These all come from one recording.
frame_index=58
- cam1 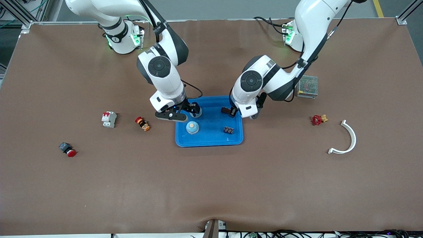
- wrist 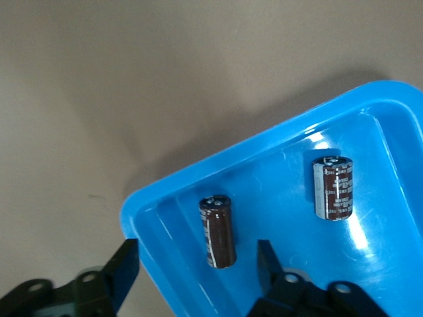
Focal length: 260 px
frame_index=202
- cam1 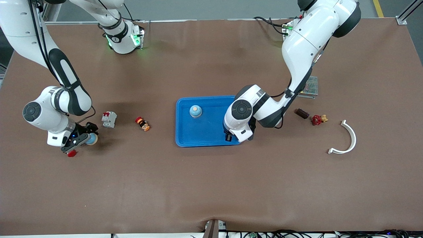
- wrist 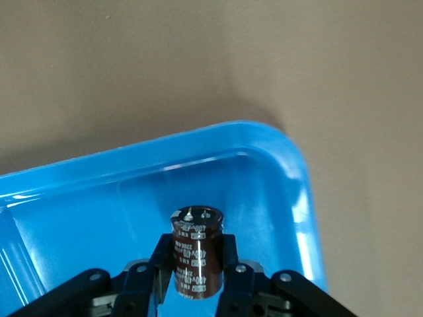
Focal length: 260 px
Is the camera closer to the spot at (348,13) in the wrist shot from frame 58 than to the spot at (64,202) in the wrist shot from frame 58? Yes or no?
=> yes
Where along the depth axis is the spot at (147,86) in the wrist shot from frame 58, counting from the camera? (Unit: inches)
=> 9.0 in
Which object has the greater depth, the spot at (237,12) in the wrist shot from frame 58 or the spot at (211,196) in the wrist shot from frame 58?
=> the spot at (211,196) in the wrist shot from frame 58
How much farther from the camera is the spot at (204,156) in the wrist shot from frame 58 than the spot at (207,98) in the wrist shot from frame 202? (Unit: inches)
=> 2.9 in
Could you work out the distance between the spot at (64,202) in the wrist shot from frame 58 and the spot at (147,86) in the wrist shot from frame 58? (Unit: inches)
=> 6.2 in
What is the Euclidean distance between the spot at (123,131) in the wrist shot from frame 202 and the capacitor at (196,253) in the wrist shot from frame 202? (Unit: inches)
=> 3.8 in
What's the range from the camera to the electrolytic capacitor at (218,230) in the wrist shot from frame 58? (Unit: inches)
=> 8.7 in
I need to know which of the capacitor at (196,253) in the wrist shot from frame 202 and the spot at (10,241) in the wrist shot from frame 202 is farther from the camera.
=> the spot at (10,241) in the wrist shot from frame 202
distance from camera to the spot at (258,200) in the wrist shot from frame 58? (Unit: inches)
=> 9.4 in
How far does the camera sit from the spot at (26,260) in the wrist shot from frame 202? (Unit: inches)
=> 8.0 in
